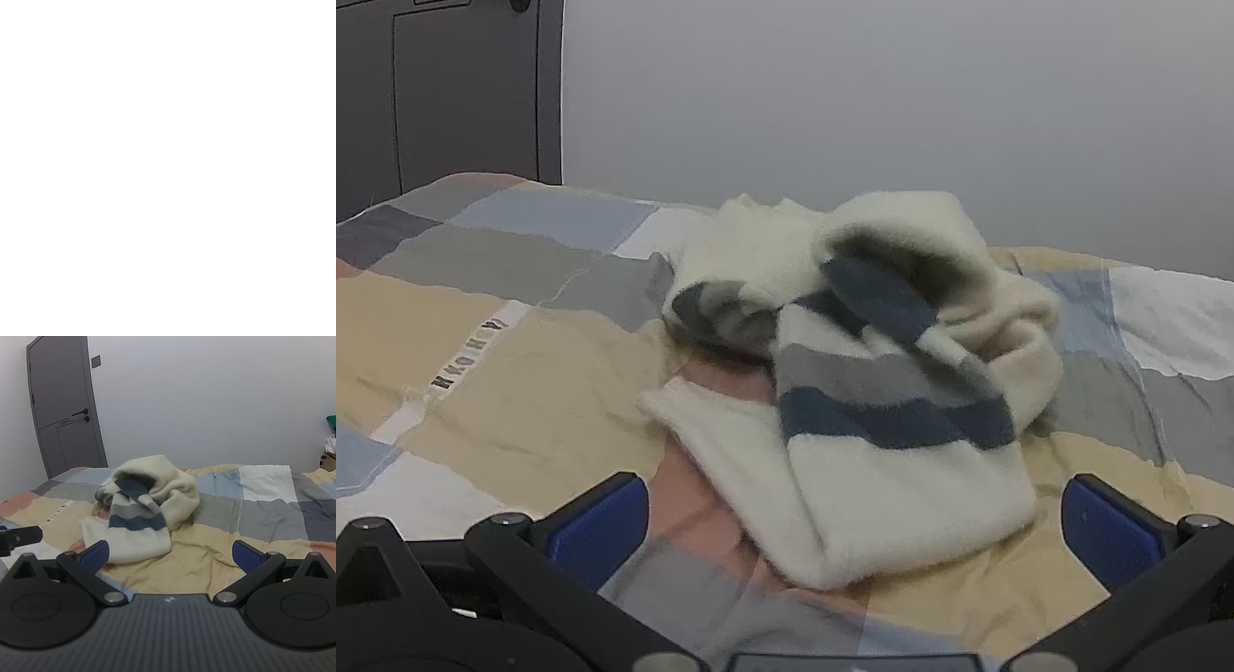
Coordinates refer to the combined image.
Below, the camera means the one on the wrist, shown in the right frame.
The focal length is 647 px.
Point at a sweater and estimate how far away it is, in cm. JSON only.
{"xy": [859, 394], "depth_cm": 46.8}
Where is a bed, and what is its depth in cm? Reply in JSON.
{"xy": [457, 384], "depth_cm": 46.3}
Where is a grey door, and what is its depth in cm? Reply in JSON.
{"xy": [430, 9], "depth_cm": 117.8}
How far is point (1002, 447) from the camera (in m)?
0.453
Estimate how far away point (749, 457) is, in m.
0.421
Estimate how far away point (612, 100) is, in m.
1.290
